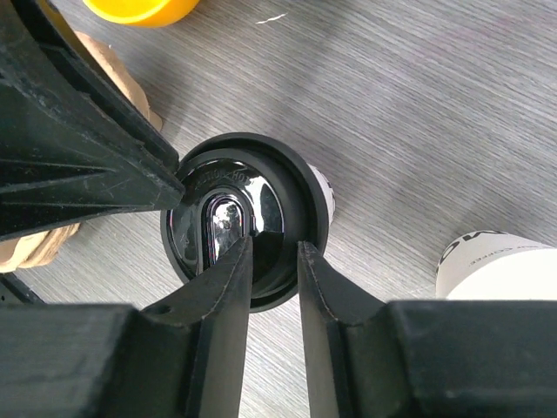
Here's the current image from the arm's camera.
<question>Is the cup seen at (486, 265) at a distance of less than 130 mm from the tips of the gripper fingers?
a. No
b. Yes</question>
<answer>b.</answer>
